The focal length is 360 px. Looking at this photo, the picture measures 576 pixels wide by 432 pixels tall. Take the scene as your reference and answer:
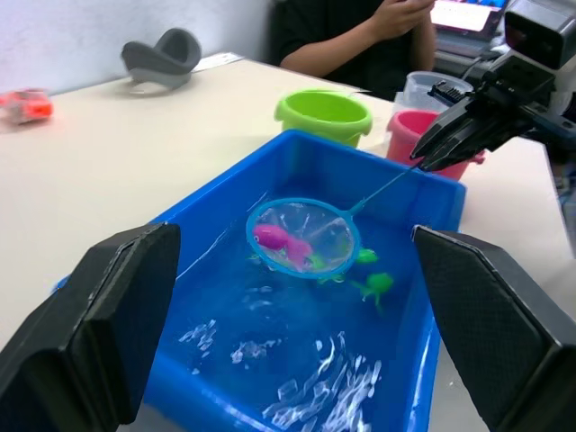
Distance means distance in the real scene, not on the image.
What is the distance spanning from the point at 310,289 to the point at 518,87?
224 millimetres

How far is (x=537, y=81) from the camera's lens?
0.866 feet

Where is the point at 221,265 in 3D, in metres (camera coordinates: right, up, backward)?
(-0.054, -0.047, -0.303)

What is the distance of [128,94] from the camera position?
0.68 metres

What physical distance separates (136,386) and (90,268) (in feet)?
0.08

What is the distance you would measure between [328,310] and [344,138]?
0.21 meters

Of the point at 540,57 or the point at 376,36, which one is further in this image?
the point at 376,36

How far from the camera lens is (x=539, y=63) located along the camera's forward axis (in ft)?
0.87

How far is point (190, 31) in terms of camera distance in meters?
0.88

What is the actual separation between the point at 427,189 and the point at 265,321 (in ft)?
0.64

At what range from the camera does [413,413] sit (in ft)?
0.52

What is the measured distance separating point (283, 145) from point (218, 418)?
0.960 feet

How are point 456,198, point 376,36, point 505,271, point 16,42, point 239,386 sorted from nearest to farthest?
point 505,271
point 239,386
point 456,198
point 16,42
point 376,36

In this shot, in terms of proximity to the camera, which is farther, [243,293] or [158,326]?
[243,293]

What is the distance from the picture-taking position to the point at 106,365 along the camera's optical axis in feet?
0.20

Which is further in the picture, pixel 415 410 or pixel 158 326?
pixel 415 410

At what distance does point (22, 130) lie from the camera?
511mm

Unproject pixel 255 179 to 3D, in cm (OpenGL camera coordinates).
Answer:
(-3.0, 3.1, -35.9)

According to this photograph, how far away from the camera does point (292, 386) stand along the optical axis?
227mm

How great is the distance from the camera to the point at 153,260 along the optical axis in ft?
0.25

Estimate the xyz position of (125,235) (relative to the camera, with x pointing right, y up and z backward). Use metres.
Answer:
(-0.036, -0.006, -0.080)

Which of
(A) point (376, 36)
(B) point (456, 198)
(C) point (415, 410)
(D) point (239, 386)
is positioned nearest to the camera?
(C) point (415, 410)
